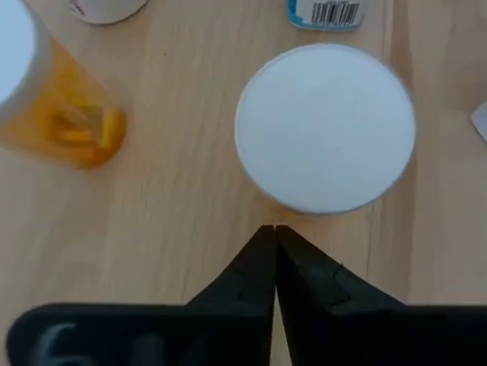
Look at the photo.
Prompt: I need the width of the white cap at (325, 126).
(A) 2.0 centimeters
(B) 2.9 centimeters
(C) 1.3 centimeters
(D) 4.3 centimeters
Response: D

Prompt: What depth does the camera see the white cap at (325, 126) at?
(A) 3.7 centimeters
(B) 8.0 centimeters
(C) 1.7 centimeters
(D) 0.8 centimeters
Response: B

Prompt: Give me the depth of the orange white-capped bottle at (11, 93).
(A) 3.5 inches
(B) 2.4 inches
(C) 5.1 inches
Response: A

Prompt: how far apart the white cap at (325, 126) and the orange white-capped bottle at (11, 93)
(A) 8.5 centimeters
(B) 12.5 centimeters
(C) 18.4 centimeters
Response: A

